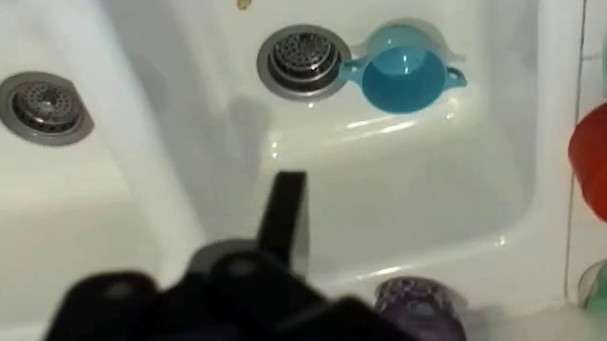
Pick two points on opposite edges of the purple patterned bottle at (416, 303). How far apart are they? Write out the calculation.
Actual span ≈ 10.5 cm
Endpoints: (383, 282), (465, 335)
Apparent span = √((465 - 383)² + (335 - 282)²) = 98 px
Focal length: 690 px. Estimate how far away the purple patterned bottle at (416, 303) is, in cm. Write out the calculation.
Distance = focal length · actual span / apparent span = 690 · 10.5 / 98 = 73.9 cm
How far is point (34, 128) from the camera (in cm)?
84.1
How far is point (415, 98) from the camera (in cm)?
80.2
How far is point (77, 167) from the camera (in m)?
0.882
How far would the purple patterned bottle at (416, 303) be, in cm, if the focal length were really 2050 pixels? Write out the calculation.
Distance = focal length · actual span / apparent span = 2050 · 10.5 / 98 = 219.6 cm
